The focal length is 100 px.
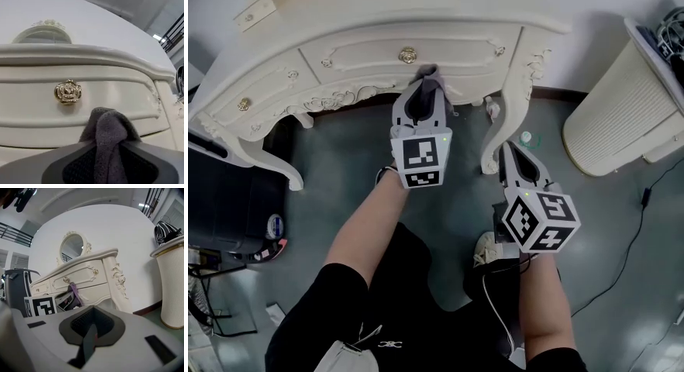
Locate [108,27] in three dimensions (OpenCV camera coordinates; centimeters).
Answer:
(17.9, -77.0, 107.8)

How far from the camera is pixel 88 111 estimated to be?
0.127 metres

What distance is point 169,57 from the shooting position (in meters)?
2.814

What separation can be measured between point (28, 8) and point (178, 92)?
1913 mm

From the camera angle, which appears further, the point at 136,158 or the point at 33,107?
the point at 33,107

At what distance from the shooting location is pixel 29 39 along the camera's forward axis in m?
0.738

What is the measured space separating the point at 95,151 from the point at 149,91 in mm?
140

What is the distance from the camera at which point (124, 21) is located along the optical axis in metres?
1.382

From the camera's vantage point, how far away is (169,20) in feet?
9.483

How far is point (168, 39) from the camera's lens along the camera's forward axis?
2967mm

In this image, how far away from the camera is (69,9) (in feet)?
3.400

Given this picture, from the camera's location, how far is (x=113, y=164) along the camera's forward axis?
8.5cm

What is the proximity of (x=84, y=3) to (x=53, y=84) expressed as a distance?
1838 millimetres

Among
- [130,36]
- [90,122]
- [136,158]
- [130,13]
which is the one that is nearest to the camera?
[136,158]

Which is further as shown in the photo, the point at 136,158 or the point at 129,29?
the point at 129,29

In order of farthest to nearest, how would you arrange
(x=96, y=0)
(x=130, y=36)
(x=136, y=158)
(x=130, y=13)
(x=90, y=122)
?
(x=130, y=13) > (x=96, y=0) > (x=130, y=36) > (x=90, y=122) > (x=136, y=158)

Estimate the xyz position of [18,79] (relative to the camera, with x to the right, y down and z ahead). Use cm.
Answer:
(-10.8, -1.8, 13.6)

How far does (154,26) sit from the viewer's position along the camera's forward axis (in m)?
3.599

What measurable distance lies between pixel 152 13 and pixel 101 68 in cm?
506.2

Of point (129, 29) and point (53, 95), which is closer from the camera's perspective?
point (53, 95)

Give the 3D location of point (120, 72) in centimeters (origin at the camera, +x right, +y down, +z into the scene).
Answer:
(4.6, -3.3, 16.3)

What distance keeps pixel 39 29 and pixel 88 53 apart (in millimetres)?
908

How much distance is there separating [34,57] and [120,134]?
15.7 cm
